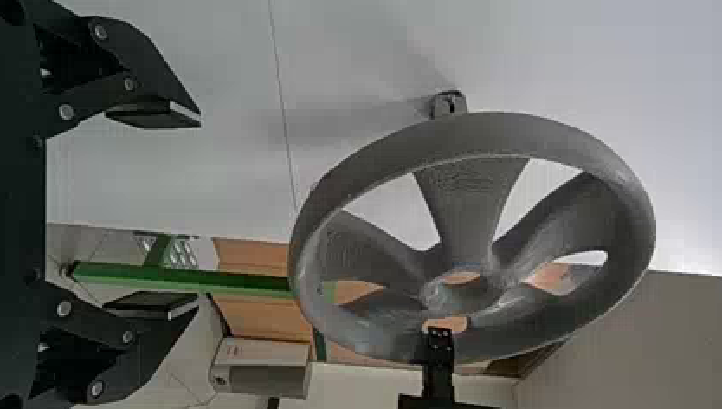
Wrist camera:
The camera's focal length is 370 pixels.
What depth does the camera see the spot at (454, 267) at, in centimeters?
I'd say 29.6 cm.
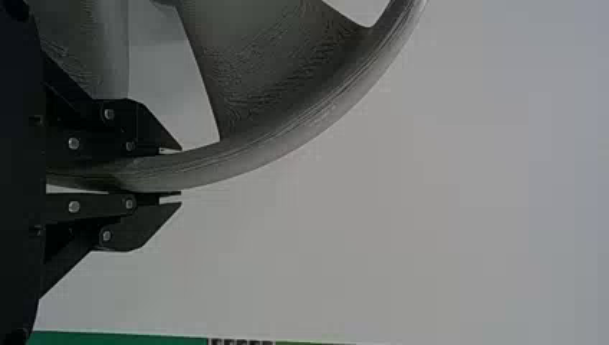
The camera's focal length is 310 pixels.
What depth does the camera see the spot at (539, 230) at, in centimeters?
I'd say 28.2 cm.
